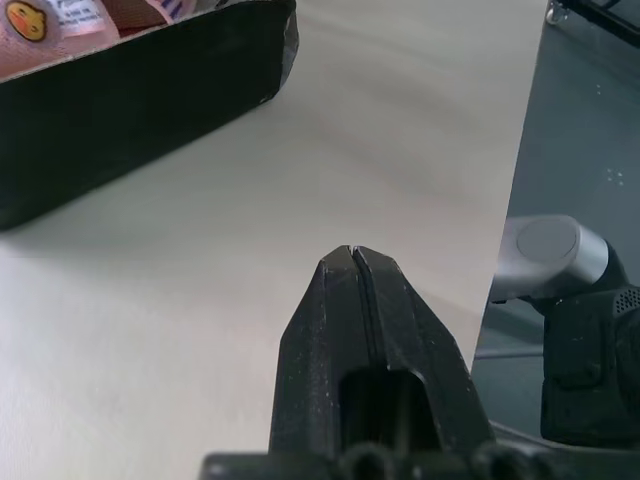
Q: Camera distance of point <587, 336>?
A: around 12.3 in
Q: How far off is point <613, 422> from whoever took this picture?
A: around 11.1 in
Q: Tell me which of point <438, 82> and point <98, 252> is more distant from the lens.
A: point <438, 82>
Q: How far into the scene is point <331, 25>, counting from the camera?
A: around 11.5 in
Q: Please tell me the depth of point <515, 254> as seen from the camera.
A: around 15.5 in
